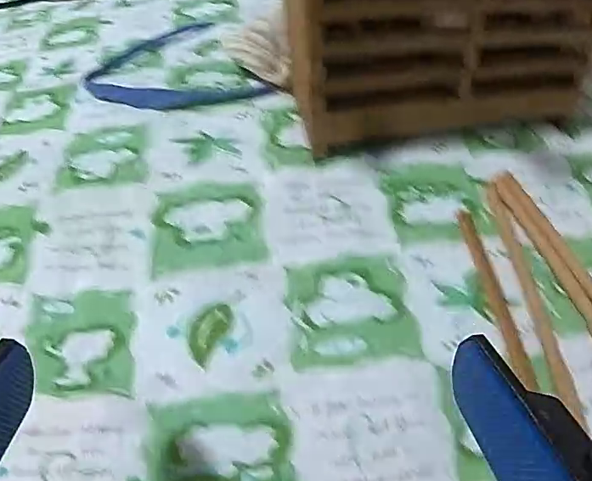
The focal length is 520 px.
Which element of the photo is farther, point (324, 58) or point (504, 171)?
point (504, 171)

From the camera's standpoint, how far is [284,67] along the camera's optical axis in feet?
0.840

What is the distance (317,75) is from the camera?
0.195m

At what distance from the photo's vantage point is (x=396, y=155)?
0.227 m

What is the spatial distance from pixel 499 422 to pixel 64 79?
0.943ft

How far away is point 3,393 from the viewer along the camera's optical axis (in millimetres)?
93

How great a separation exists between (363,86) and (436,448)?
13.7cm

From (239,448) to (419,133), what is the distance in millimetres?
159

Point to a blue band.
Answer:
[175, 68]

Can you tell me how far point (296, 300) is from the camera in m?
0.180

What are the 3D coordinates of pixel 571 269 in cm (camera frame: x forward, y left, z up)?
(18.3, -10.7, -1.3)

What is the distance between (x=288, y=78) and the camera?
0.257m

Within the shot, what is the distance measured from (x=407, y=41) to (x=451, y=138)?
6.0 cm

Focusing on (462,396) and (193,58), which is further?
(193,58)

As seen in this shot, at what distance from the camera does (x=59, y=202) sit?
21.0 centimetres

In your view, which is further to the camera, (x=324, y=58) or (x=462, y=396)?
(x=324, y=58)

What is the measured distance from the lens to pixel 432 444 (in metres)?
0.147

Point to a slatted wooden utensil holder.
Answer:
[446, 1]

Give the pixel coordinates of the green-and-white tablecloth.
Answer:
(207,282)

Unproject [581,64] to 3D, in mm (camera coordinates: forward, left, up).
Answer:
(211, -137, 79)
